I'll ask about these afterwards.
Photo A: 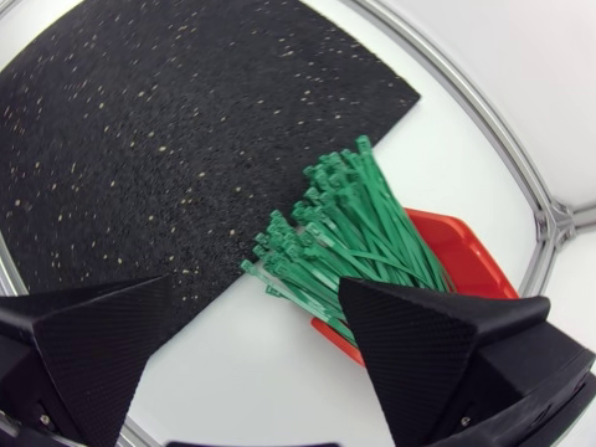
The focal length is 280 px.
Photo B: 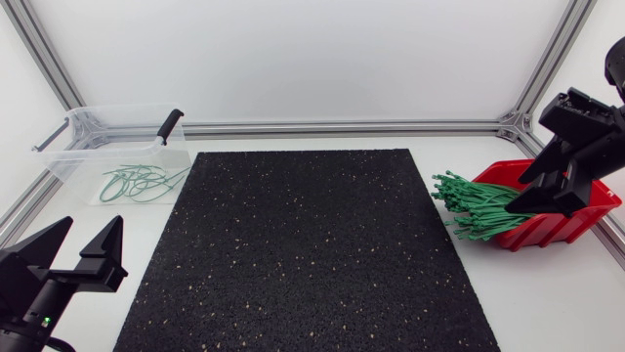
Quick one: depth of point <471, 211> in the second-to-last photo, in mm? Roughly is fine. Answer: It's 365mm away.
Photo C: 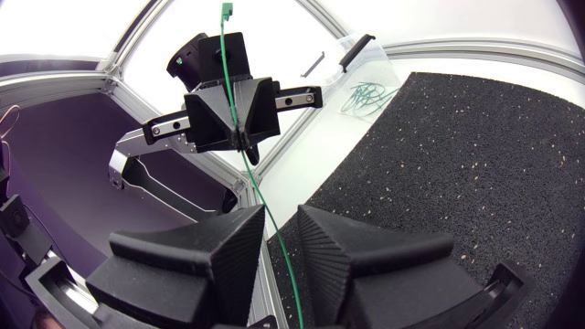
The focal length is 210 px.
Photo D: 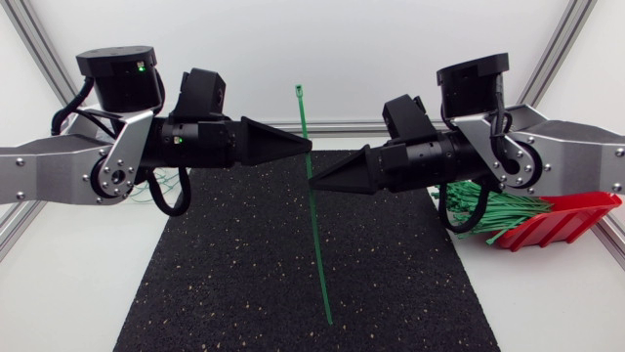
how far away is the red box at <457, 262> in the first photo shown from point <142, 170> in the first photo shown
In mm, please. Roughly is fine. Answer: Approximately 349mm.
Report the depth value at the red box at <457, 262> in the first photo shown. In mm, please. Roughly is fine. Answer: 245mm or so.
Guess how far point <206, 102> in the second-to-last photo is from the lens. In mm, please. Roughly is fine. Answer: 125mm from the camera.
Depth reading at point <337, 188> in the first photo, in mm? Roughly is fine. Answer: Its depth is about 228mm.
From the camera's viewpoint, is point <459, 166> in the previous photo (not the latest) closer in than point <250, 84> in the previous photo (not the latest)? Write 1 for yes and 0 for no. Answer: 0
